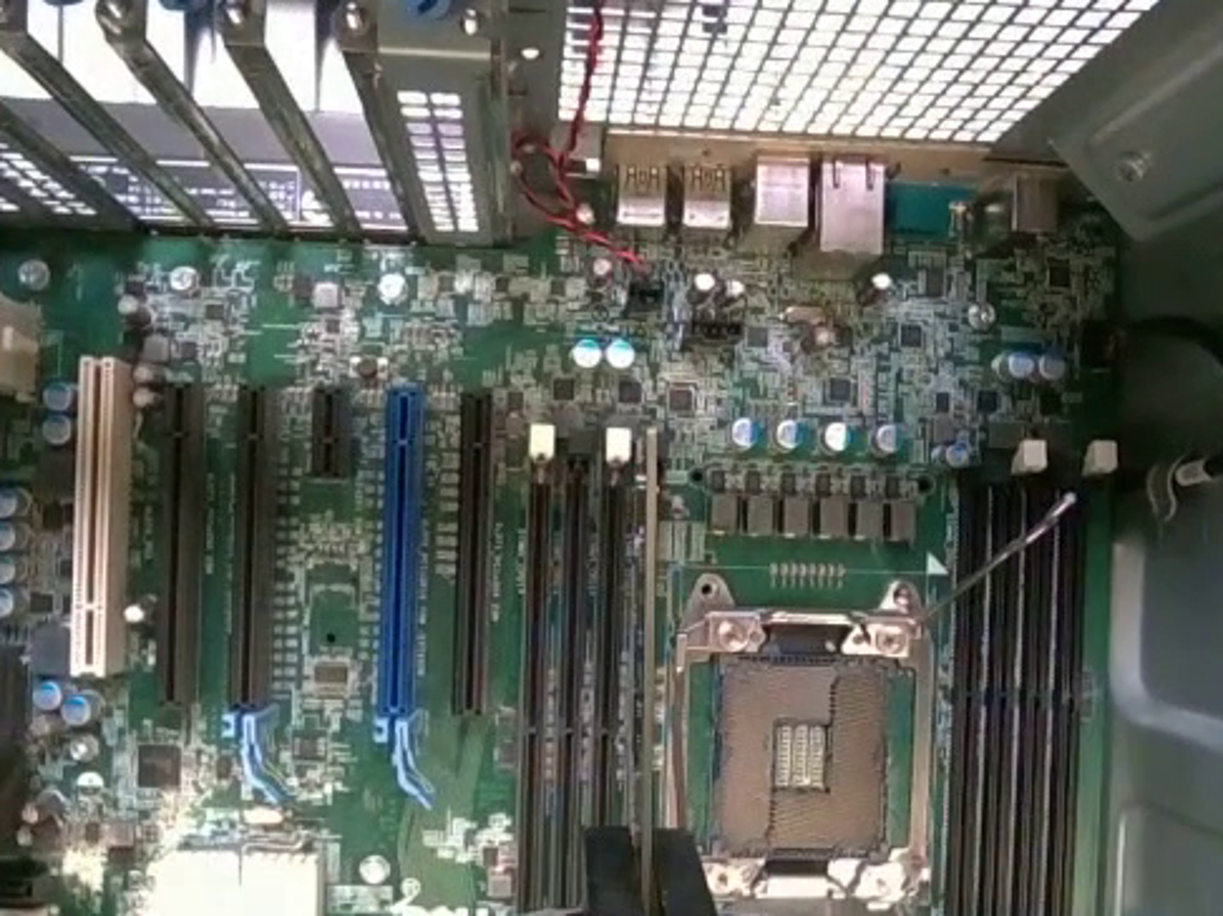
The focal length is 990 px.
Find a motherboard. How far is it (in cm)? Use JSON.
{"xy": [406, 567], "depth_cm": 27.4}
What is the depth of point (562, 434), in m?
0.28
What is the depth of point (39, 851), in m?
0.28
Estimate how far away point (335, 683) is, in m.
0.28
